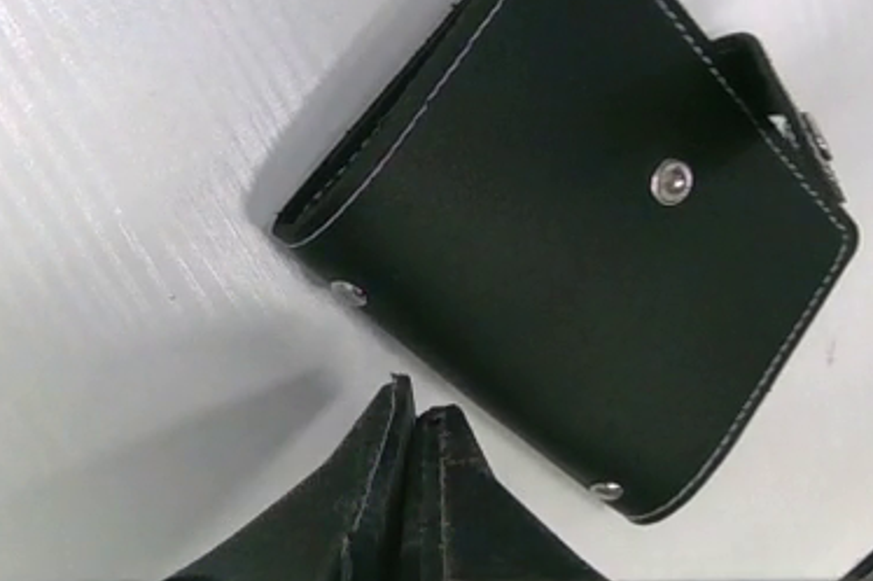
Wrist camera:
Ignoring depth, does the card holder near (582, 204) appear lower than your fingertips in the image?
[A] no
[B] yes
A
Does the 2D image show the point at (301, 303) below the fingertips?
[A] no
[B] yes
A
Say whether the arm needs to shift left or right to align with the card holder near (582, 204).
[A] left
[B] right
B
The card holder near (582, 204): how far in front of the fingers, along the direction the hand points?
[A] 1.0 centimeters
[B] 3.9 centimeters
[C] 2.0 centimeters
B
